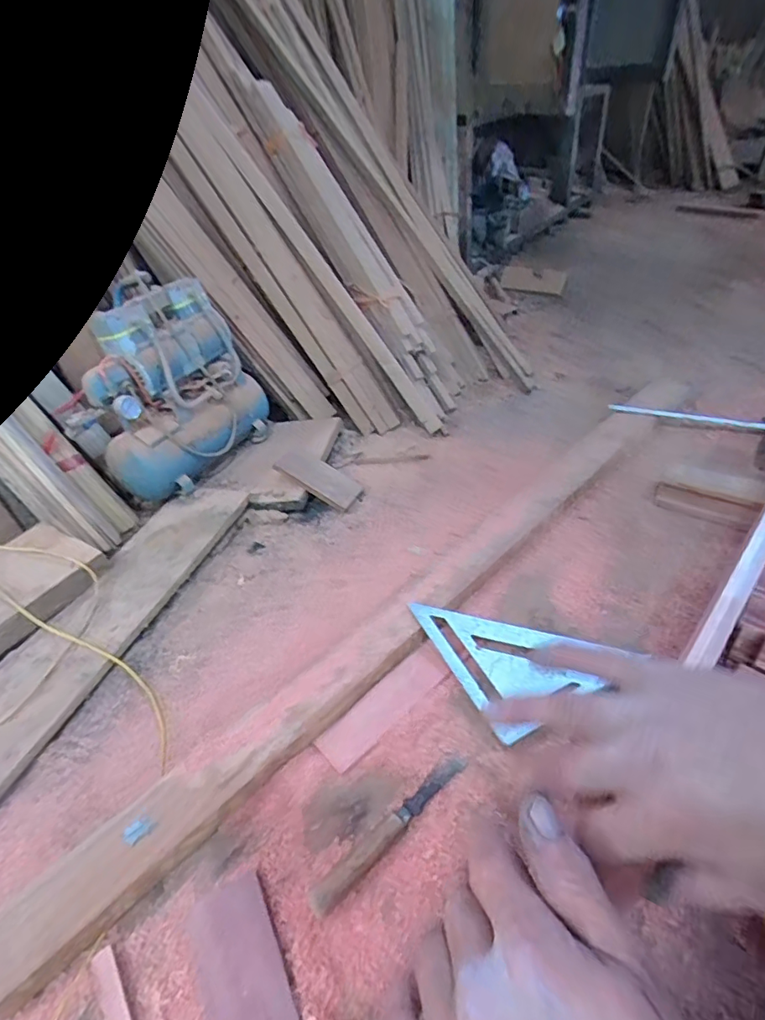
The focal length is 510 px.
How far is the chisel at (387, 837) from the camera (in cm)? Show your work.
Edges: (455, 758), (312, 910)
Physical span: about 28.4 cm
Apparent span = sqrt((455 - 312)^2 + (910 - 758)^2) = 209 px
Depth = focal length * physical span / apparent span = 510 * 28.4 / 209 = 69.3 cm
